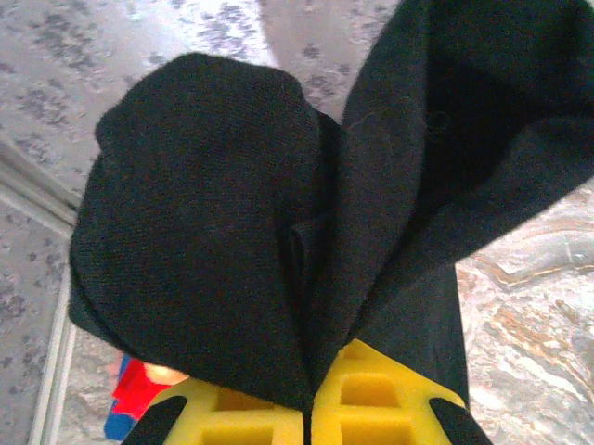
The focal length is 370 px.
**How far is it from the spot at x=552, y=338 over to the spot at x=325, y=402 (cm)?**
Around 43.3 centimetres

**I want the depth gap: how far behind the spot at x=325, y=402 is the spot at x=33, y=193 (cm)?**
Around 33.9 centimetres

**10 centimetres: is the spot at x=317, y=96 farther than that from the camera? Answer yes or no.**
Yes

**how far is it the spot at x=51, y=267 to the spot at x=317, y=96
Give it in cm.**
Around 38.1 centimetres

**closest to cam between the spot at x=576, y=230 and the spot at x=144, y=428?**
The spot at x=144, y=428

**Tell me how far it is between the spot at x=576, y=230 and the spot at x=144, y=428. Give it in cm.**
Around 52.2 centimetres

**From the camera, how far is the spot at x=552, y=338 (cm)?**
Around 38.9 centimetres

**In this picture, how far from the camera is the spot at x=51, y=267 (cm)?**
Around 44.1 centimetres

